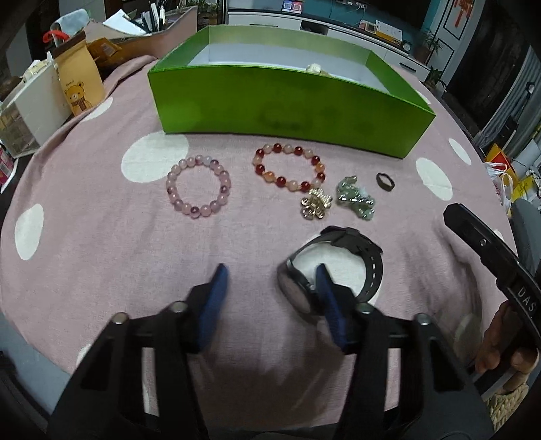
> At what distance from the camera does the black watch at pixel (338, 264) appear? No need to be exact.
~142 mm
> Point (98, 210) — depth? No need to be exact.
~136 mm
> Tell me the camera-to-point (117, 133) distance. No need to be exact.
~181 mm
